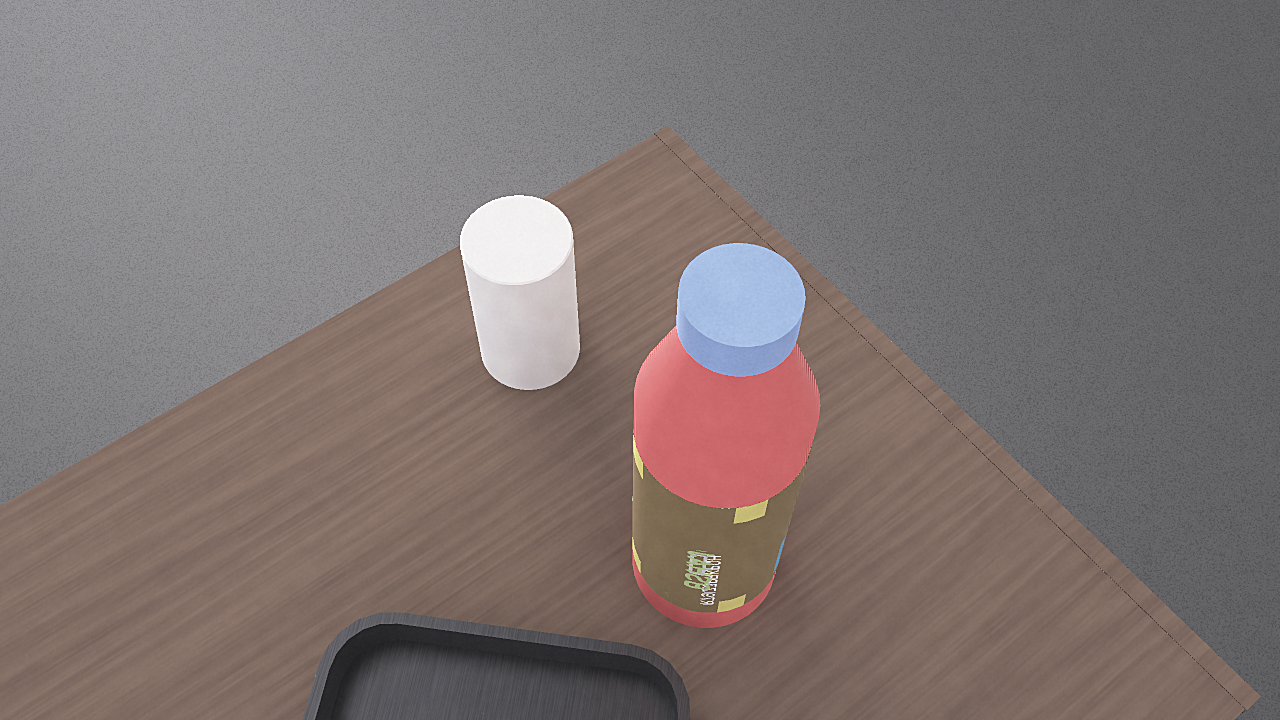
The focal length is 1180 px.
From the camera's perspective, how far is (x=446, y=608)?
404 mm

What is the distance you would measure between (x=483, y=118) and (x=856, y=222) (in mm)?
496

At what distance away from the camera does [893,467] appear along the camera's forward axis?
17.11 inches

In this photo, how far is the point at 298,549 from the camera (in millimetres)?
415

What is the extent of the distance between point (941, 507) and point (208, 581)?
26.0 cm

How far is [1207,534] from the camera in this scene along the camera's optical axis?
4.022 ft

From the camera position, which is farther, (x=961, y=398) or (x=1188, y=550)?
(x=961, y=398)

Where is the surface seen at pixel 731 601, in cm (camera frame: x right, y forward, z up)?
(3.0, 38.3, -7.8)

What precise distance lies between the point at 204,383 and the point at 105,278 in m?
0.20

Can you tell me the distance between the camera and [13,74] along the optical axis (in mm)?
1561

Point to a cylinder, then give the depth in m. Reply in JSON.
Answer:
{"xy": [522, 290], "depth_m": 0.395}

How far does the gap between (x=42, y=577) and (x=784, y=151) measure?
120.9cm

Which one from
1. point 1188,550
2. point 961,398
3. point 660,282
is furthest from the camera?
point 961,398

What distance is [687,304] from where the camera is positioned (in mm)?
276

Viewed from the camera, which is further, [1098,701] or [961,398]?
[961,398]

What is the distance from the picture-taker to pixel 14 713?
15.13 inches

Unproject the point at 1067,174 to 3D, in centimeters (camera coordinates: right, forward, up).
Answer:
(53.8, 148.5, 23.4)

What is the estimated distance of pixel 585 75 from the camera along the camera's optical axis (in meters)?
1.57
